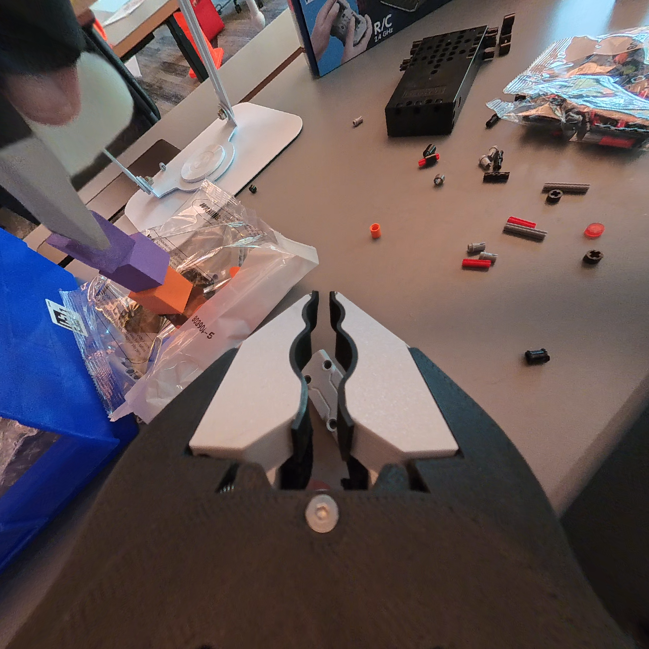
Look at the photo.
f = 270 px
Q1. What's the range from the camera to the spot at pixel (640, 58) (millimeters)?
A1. 184 mm.

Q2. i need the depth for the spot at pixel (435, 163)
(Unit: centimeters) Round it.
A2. 22 cm.

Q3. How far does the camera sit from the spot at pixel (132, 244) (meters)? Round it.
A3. 0.17 m.

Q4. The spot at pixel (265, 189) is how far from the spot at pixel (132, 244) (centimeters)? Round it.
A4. 16 cm.

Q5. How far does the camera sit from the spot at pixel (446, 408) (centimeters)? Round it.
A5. 7 cm.

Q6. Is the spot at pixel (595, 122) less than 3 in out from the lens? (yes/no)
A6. No.

